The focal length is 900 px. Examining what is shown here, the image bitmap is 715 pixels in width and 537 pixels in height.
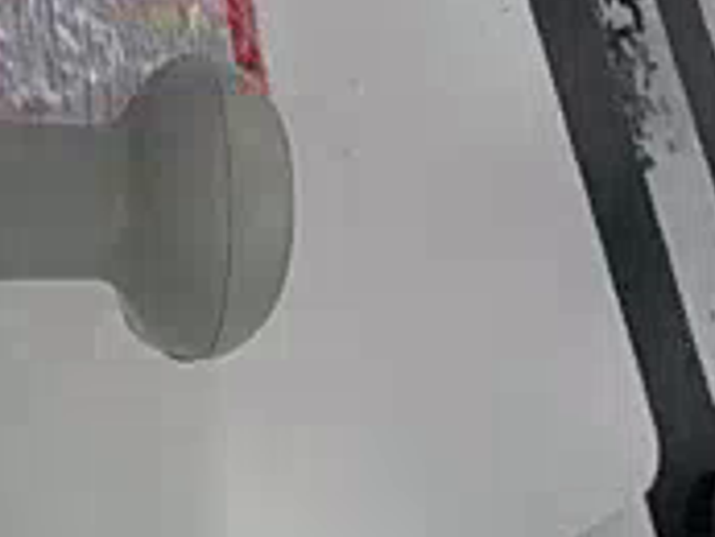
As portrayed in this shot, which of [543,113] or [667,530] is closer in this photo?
[543,113]

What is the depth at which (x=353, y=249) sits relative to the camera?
1.481ft

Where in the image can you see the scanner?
(212, 212)

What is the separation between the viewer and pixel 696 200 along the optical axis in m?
2.58

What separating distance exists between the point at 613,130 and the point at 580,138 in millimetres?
168

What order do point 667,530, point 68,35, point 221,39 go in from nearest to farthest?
point 68,35 < point 221,39 < point 667,530

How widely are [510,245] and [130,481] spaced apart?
0.949 feet

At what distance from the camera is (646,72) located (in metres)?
2.57

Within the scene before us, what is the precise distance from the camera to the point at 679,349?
7.595 ft

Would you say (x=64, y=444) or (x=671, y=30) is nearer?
(x=64, y=444)

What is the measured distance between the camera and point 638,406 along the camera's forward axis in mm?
608

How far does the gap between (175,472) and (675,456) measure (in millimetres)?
2020

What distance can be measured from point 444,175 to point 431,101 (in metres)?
0.04

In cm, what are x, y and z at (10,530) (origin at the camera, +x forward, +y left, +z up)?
(30.3, 11.9, -9.0)

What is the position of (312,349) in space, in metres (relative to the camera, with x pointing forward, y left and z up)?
(0.418, 0.022, -0.036)

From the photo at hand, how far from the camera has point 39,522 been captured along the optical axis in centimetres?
31.1

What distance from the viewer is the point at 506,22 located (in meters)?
0.60

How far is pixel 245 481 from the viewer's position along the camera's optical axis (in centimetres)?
37.8
